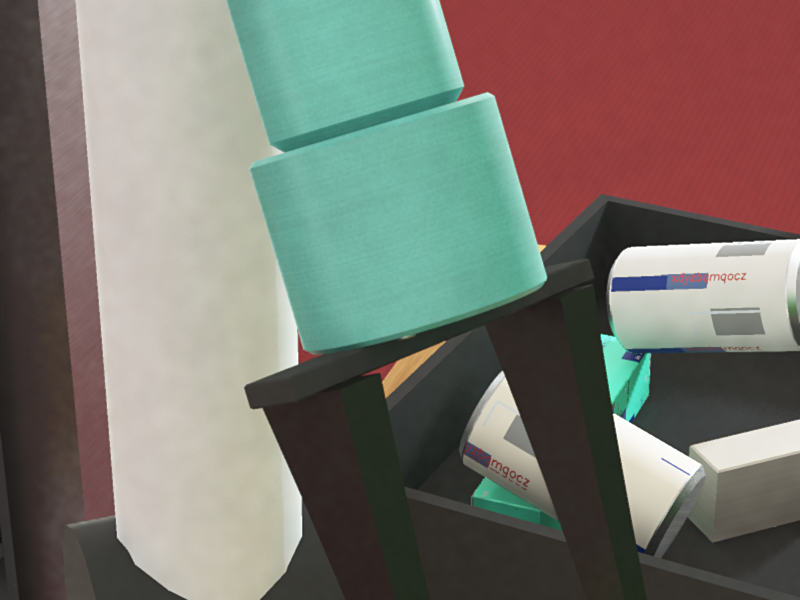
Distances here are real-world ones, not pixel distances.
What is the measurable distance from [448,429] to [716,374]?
20.4 centimetres

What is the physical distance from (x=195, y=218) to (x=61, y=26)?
1419 millimetres

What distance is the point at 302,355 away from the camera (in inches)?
129.19

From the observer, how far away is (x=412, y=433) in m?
1.202

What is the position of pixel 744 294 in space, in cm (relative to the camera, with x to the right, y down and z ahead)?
(20.2, -0.3, 121.3)

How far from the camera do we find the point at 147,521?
852 mm

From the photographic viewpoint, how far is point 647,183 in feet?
12.661

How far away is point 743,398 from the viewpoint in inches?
51.92

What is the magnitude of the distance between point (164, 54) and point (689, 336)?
1.873 ft

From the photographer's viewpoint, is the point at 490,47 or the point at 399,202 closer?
the point at 399,202

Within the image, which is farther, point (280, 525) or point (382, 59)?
point (280, 525)

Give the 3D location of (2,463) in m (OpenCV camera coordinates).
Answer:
(-0.448, 0.184, 2.331)

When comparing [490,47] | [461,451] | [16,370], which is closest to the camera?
[461,451]

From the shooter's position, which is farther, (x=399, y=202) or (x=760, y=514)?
(x=760, y=514)

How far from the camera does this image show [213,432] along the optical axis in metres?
0.823

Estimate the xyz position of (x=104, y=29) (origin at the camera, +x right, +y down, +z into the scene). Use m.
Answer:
(-0.107, -0.098, 0.750)

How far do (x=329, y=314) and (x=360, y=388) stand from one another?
2.3cm

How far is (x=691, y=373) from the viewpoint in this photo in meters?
1.348

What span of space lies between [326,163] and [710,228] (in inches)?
36.96

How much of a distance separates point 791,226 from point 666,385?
2.421 metres

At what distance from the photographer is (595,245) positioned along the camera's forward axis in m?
1.412

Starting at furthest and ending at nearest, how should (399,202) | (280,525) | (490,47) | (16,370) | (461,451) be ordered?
(490,47), (16,370), (461,451), (280,525), (399,202)

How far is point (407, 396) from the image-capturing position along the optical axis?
1185 mm
